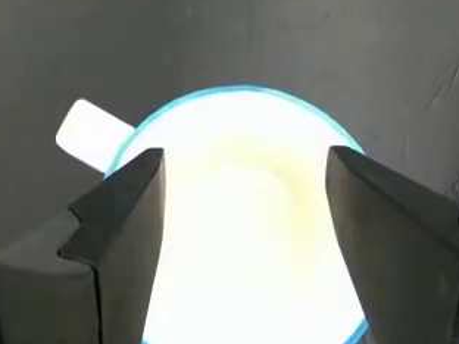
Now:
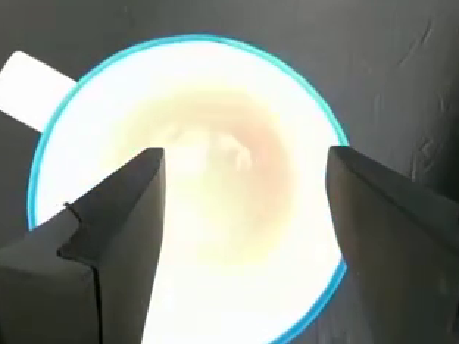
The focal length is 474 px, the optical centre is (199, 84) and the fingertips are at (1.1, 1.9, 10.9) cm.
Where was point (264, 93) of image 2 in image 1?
[302, 141]
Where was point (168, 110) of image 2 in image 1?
[216, 156]
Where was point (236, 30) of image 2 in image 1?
[273, 78]
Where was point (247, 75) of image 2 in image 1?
[285, 121]
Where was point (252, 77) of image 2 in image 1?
[289, 122]
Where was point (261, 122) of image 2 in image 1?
[300, 167]
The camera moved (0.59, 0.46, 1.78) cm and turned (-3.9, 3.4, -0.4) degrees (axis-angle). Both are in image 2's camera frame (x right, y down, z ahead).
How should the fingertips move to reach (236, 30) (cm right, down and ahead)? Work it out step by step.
Same point in image 1: (273, 78)
Lens distortion: small, but the point shifts too little to triangulate reliably
Depth ≈ 24.3 cm
Right of the camera = (x - centre x) · depth / focal length = (236 - 199) · 24.3 / 474 = 1.9 cm
Down from the camera = (y - centre y) · depth / focal length = (30 - 84) · 24.3 / 474 = -2.8 cm
From the fingertips = (right, down, depth) - fingertips = (1.9, -2.8, 24.3) - (1.1, 1.9, 10.9) = (0.8, -4.7, 13.4) cm
Would the fingertips close on that exact spot? no
